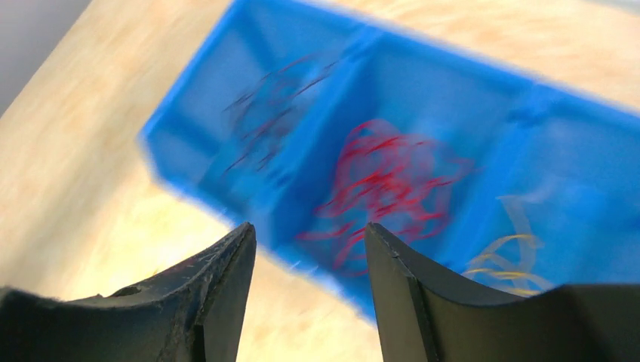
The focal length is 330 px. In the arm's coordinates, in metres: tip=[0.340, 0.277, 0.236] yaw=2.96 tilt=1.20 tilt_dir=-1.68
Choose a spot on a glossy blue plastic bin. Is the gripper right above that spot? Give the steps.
Glossy blue plastic bin: at (547, 141)
Where the gripper would land: (352, 266)
Gap right in the image ~ 0.190 m
Gap up in the image ~ 0.106 m
Image right, in the arm's axes = (cos(yaw), sin(yaw)) = (cos(2.96), sin(2.96)) = (-0.984, 0.181)
Image up, in the arm's axes = (-sin(yaw), cos(yaw)) = (-0.181, -0.984)
Move = gap right * image right + gap up * image up = 0.190 * (-0.984, 0.181) + 0.106 * (-0.181, -0.984) = (-0.206, -0.070) m
Goal = tip + move = (0.340, 0.277) + (-0.206, -0.070) = (0.134, 0.207) m
Distance to move = sqrt((-0.206)**2 + (-0.070)**2) = 0.218 m
Lined up (within 0.02 m)? 0.218 >= 0.02, so no
